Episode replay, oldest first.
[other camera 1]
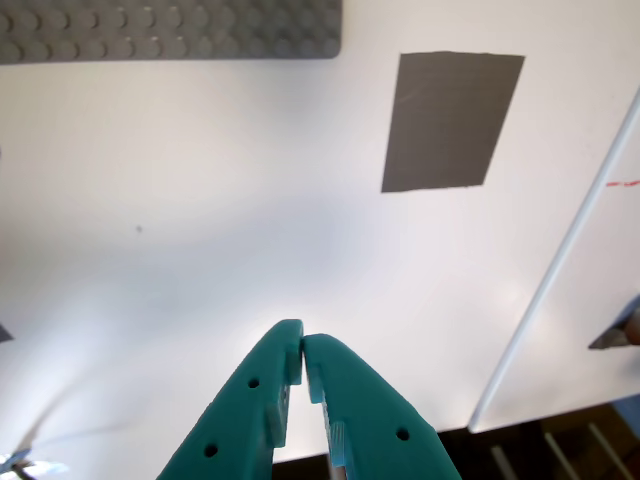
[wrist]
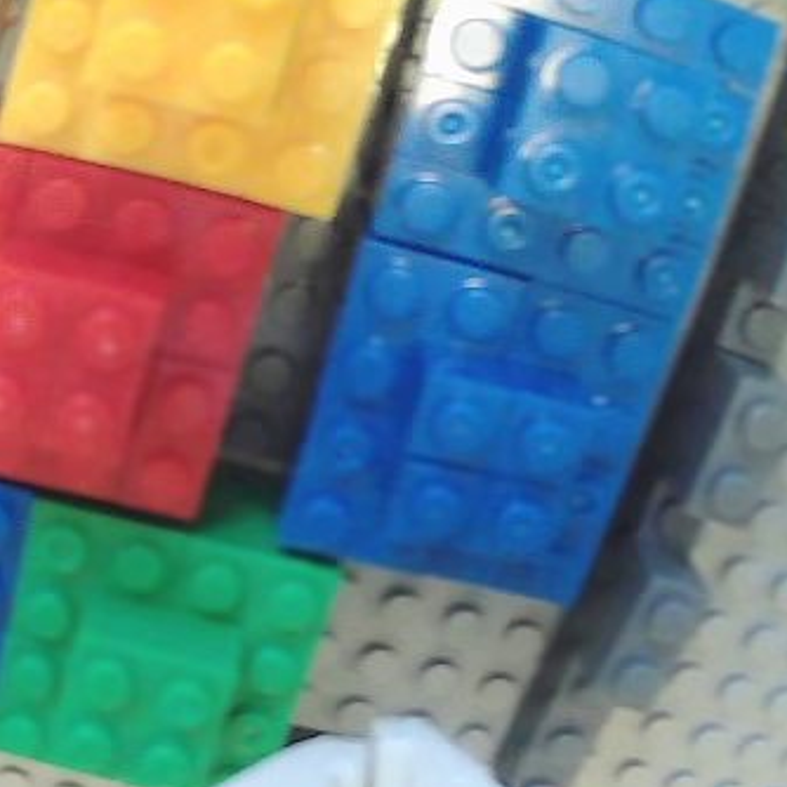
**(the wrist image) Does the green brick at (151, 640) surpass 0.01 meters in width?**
Yes.

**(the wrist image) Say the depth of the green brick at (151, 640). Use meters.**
Looks like 0.122 meters.

